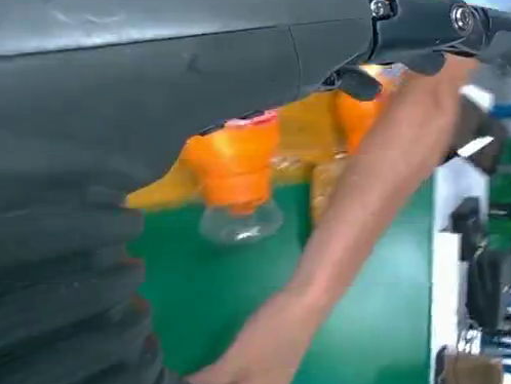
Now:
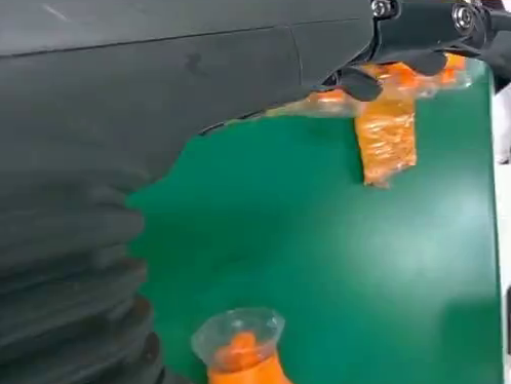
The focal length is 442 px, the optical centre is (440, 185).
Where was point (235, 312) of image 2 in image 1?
out of view
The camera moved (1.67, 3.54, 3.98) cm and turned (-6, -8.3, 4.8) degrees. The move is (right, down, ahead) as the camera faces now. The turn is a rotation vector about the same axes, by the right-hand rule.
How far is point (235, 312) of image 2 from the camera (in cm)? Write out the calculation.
Same point in image 1: out of view, so can't triangulate
Estimated depth ≈ 35.0 cm
